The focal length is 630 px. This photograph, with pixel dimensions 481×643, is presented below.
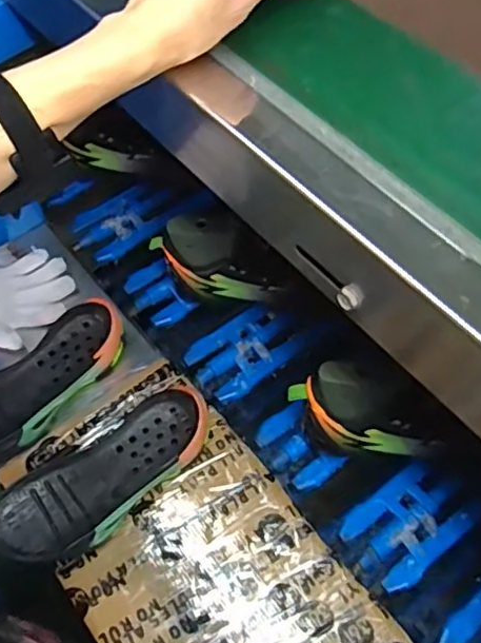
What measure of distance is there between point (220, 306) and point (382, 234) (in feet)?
2.253

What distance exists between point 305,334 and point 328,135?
0.407 metres

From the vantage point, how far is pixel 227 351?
2.629ft

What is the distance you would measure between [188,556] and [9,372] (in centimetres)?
29.6

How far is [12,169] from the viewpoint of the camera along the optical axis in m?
0.404

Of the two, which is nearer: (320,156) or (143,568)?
(320,156)

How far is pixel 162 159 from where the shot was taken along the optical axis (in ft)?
2.940

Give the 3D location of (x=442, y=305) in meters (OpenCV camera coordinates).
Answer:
(0.108, -0.008, 0.352)

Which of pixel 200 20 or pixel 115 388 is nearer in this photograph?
pixel 200 20

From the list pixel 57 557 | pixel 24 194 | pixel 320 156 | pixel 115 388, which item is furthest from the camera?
pixel 115 388

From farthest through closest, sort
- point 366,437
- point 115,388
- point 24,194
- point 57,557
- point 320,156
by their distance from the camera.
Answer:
point 115,388
point 366,437
point 57,557
point 24,194
point 320,156

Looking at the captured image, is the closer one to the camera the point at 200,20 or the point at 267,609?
the point at 200,20

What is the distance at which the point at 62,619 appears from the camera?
3.922 feet

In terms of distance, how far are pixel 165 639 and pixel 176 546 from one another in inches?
3.47

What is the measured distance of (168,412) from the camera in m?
0.698

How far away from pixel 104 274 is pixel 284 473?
532 mm

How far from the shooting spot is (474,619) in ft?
2.136

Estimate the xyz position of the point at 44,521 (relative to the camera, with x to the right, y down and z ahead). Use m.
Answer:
(-0.205, 0.209, 0.640)

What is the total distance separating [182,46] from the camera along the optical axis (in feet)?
1.424

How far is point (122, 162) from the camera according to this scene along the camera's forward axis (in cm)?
90.1

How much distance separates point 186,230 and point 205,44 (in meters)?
0.313

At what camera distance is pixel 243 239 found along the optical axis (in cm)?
74.5

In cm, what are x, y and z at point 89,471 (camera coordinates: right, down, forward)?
(-16.2, 16.2, 66.4)
